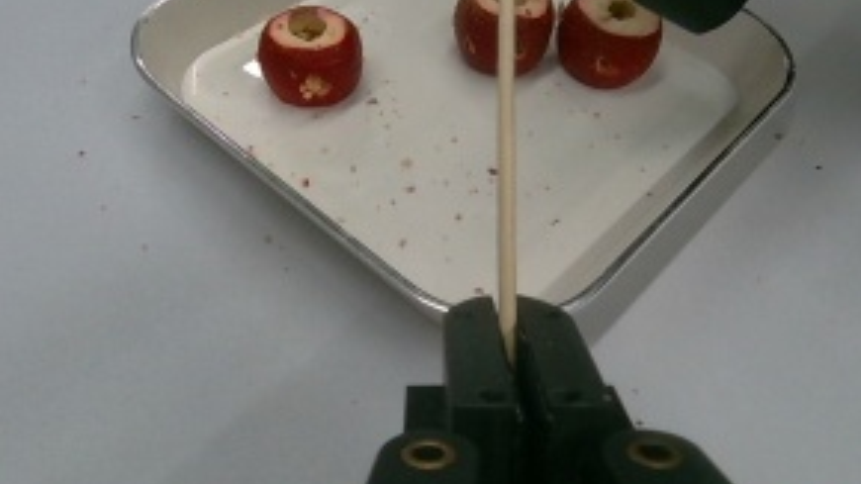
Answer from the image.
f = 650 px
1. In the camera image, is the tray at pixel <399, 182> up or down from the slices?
Down.
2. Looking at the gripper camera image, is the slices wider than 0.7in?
Yes.
